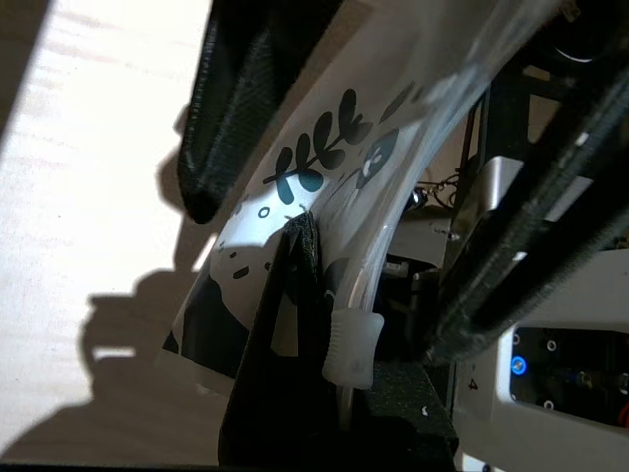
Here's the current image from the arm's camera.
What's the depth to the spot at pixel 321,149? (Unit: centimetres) 13.8 cm.
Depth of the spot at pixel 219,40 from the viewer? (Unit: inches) 3.1 in.
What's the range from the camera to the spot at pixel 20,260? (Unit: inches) 7.4 in.
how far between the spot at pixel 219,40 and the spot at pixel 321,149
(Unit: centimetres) 6.4 cm.
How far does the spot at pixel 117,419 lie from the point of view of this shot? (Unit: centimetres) 19.2 cm.
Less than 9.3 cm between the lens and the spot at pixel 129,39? Nope.
